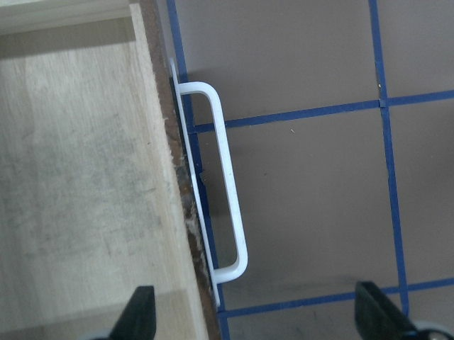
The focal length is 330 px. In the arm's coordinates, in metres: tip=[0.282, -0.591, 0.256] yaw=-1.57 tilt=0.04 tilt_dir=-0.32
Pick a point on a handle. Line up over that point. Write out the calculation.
Handle: at (231, 184)
Going straight down, the gripper lands at: (241, 231)
Error right in the picture ≈ -0.008 m
Error up in the picture ≈ 0.041 m
Picture right, in the arm's axes = (cos(yaw), sin(yaw)) = (cos(-1.57), sin(-1.57)) = (0.001, -1.000)
Picture up, in the arm's axes = (-sin(yaw), cos(yaw)) = (1.000, 0.001)
Move = error right * picture right + error up * picture up = -0.008 * (0.001, -1.000) + 0.041 * (1.000, 0.001) = (0.041, 0.008) m
Goal = tip + move = (0.282, -0.591) + (0.041, 0.008) = (0.323, -0.583) m
Length of the move = sqrt(0.041^2 + 0.008^2) = 0.042 m
Lined up to begin with (within 0.02 m)? 0.042 >= 0.02, so no
